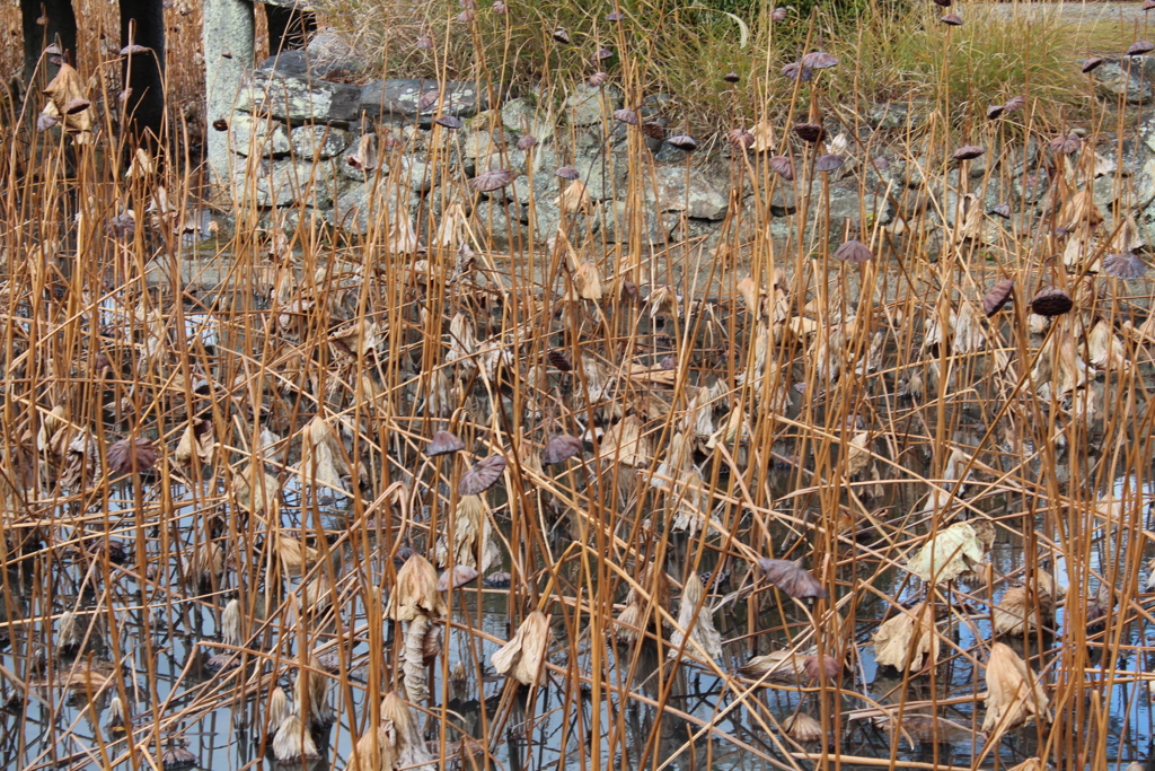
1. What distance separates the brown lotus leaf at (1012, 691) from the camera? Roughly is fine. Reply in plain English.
The brown lotus leaf at (1012, 691) is at a depth of 2.5 m.
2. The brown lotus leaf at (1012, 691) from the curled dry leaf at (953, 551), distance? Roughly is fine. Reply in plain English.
The vector from the brown lotus leaf at (1012, 691) to the curled dry leaf at (953, 551) has a length of 0.2 m.
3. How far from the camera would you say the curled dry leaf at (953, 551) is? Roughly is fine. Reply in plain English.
The camera sees the curled dry leaf at (953, 551) at a depth of 2.6 m.
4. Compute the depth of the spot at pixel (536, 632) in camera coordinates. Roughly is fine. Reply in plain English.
The depth of the spot at pixel (536, 632) is 2.6 m.
